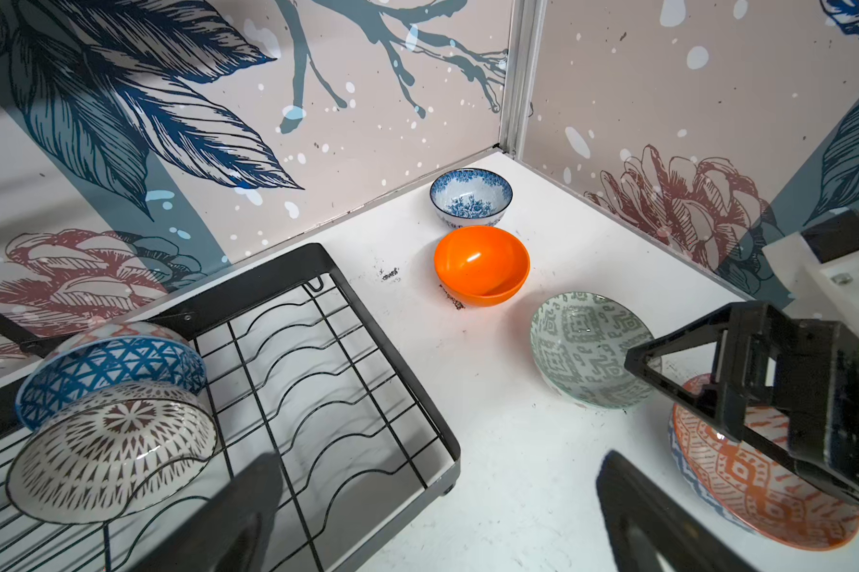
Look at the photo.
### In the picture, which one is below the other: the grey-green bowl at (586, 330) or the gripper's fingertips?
the gripper's fingertips

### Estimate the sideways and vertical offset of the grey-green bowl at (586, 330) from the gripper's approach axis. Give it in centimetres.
right 17 centimetres, down 12 centimetres

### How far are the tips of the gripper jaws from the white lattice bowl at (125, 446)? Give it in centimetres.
approx. 34 centimetres

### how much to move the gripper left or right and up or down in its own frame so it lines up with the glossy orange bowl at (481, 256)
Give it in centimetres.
right 6 centimetres, down 7 centimetres

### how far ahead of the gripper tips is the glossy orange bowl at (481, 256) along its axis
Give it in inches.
approx. 13 inches

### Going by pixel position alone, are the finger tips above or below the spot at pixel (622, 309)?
below

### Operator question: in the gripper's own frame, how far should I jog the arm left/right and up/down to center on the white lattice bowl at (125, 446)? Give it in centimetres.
left 27 centimetres, down 16 centimetres

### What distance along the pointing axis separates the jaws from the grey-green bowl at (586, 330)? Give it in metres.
approx. 0.24 metres

